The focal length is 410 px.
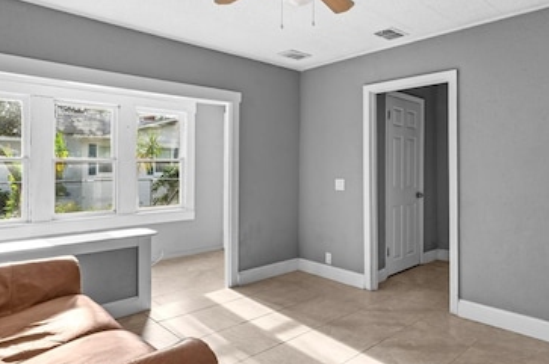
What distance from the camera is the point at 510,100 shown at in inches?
124

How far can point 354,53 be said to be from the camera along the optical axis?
4253 mm

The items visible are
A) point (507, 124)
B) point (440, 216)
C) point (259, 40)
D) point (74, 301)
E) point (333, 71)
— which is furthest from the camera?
point (440, 216)

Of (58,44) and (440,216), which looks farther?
(440,216)

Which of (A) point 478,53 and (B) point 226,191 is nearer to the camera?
(A) point 478,53

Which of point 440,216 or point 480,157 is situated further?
point 440,216

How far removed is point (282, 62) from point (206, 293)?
264 centimetres

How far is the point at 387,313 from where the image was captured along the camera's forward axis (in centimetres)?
360

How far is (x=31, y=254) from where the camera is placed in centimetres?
309

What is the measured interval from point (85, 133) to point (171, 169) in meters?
1.24

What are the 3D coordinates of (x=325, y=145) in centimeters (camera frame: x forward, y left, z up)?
(470, -61, 43)

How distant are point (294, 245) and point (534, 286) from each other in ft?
8.60

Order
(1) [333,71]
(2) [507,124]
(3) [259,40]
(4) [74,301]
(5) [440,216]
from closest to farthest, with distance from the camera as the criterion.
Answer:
(4) [74,301]
(2) [507,124]
(3) [259,40]
(1) [333,71]
(5) [440,216]

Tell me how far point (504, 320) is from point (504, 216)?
2.71ft

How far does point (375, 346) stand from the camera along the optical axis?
2970 millimetres

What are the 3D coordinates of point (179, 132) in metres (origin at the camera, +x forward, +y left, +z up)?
(6.06, 1.37, 0.74)

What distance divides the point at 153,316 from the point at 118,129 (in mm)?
2749

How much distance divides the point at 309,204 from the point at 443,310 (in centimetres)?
191

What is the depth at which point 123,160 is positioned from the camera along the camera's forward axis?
216 inches

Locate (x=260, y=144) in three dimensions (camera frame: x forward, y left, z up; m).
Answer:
(4.64, 0.14, 0.44)

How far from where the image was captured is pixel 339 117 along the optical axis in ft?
14.9

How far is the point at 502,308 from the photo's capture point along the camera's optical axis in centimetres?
324

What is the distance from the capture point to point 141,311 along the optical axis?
3.71m
